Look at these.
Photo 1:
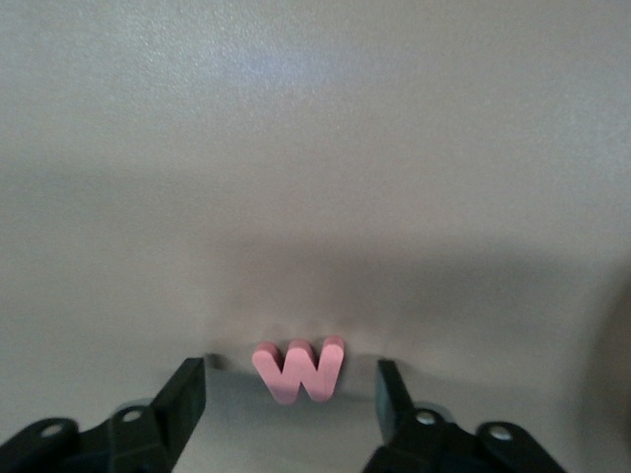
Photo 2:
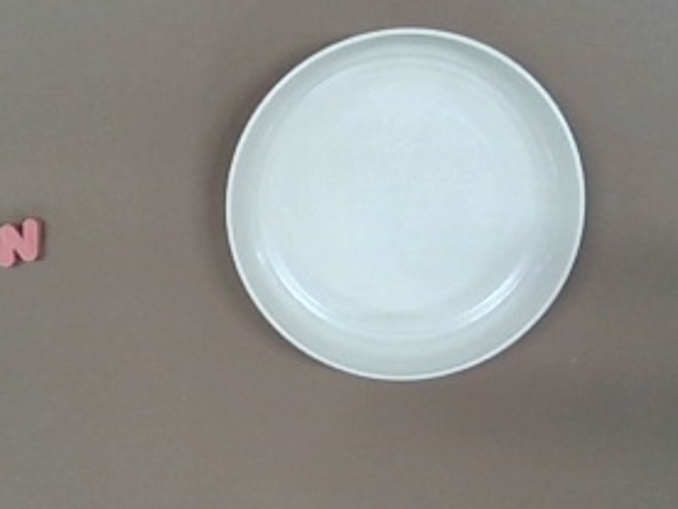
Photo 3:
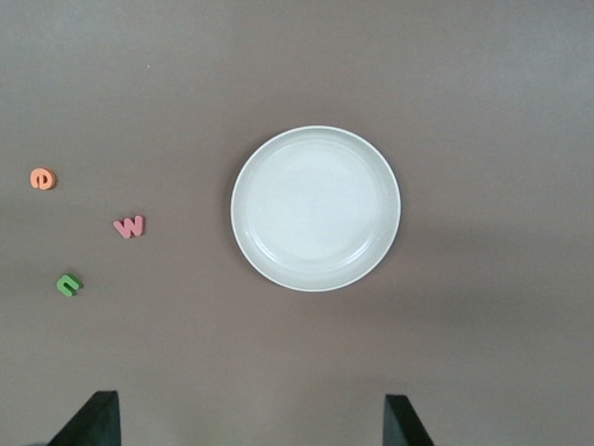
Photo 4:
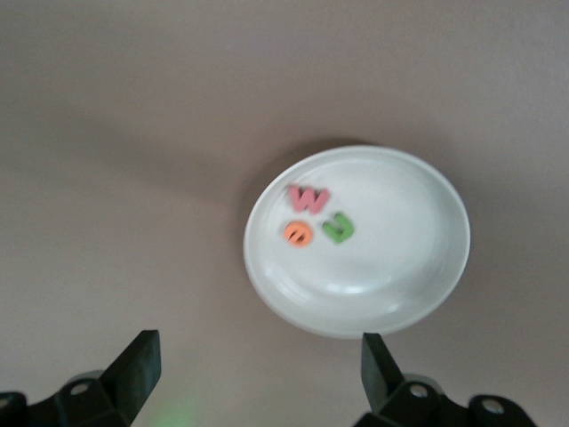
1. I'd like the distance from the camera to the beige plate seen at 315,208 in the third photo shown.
54.5 centimeters
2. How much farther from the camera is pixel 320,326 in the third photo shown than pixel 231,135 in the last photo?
29.3 centimeters
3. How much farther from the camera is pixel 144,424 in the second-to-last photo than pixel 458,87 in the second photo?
9.5 centimeters
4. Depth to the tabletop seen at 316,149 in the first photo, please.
14.1 centimeters
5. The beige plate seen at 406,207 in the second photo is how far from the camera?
54.4 centimeters
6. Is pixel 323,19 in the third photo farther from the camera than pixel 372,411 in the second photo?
nope
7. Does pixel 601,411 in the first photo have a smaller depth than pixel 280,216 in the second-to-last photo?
yep
